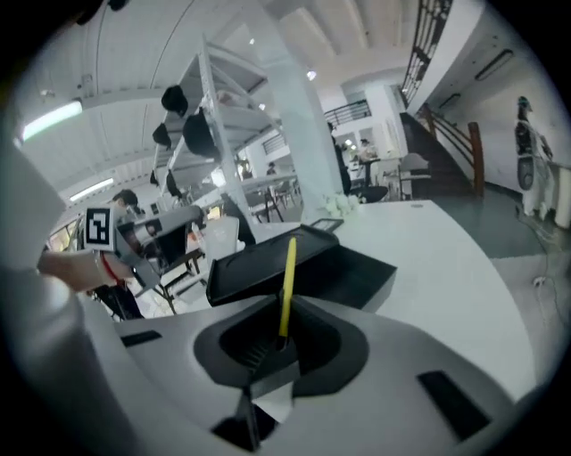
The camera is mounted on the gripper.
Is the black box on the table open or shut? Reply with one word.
Open
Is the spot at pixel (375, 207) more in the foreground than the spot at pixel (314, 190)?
Yes
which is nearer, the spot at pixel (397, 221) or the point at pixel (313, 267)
The point at pixel (313, 267)
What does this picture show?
A wide-angle view from a gripper holding a thin yellow object near a black box on a white table, in a large white room with shelves and stairs.
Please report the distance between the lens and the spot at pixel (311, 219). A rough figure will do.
About 671 mm
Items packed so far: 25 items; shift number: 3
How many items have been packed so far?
25 items
